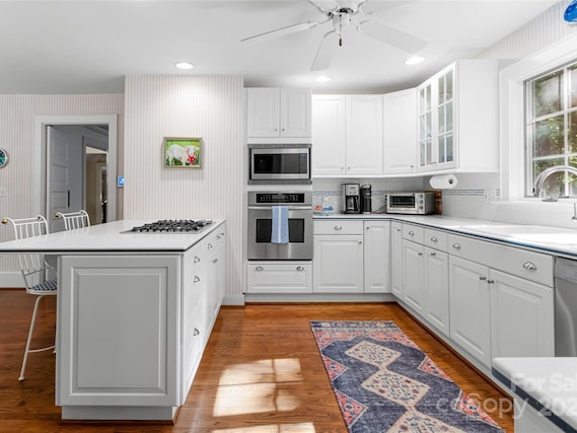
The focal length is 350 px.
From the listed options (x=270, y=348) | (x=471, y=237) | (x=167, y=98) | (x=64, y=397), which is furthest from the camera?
(x=167, y=98)

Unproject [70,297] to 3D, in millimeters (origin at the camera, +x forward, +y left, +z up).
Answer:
(1700, 1042, -387)

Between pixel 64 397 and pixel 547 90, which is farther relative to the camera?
pixel 547 90

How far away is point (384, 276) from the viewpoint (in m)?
3.80

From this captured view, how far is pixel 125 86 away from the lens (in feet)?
12.4

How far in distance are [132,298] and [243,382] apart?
35.6 inches

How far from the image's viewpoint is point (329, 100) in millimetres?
4016

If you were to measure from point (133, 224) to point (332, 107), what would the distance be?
2.45m

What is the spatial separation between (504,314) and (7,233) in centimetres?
539

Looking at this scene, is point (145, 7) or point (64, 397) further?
point (145, 7)

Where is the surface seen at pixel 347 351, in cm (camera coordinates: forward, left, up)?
(260, -43, -99)

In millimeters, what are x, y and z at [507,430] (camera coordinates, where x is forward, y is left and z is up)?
(1706, -1060, -1035)

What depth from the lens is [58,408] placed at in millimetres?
1915

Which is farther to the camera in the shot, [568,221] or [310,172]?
[310,172]

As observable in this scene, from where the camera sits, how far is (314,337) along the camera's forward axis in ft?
9.48

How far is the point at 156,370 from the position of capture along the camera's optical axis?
173 centimetres

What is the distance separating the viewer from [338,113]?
159 inches

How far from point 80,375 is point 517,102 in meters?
3.54

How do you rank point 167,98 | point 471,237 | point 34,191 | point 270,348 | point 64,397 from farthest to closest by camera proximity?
1. point 34,191
2. point 167,98
3. point 270,348
4. point 471,237
5. point 64,397

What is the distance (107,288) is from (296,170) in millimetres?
2458

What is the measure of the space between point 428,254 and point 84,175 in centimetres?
524

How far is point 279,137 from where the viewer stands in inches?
150

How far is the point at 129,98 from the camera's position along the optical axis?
373 cm
